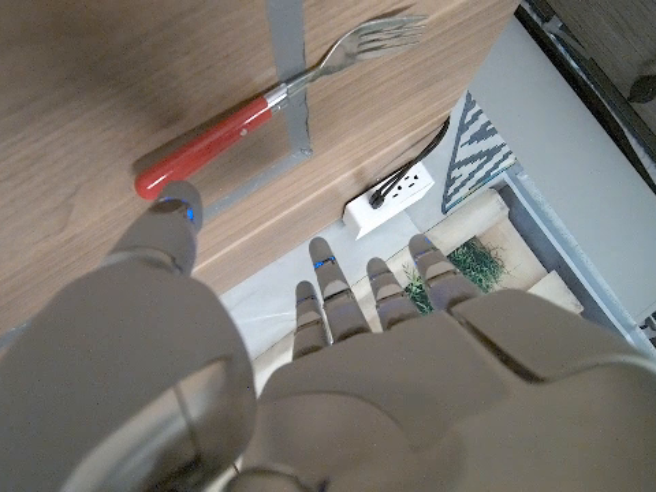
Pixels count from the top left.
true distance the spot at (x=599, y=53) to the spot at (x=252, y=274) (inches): 58
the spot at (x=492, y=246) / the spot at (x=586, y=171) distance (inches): 40
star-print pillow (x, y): Not visible
